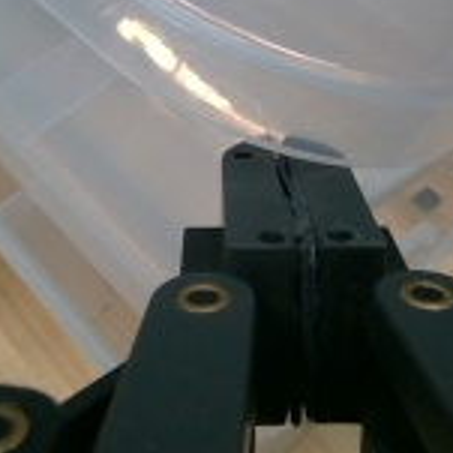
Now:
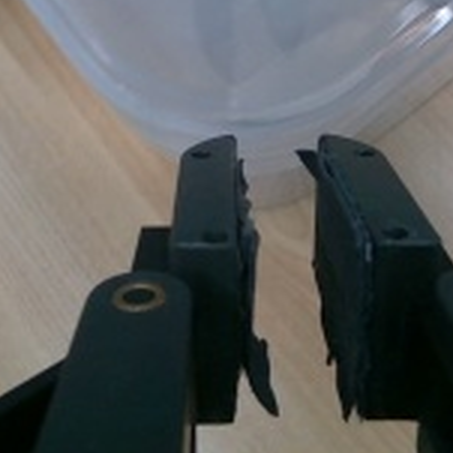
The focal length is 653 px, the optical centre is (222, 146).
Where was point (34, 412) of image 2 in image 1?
on the gripper
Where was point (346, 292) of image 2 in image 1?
on the gripper
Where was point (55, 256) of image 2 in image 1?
out of view
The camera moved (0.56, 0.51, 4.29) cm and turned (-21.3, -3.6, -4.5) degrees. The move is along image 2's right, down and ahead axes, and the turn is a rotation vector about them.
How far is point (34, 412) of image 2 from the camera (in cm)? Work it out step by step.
In image 1: it moves with the camera, so can't triangulate
Depth by eye ~ 6.6 cm
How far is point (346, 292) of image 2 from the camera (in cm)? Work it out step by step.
In image 1: it moves with the camera, so can't triangulate
Depth by eye ~ 8.5 cm
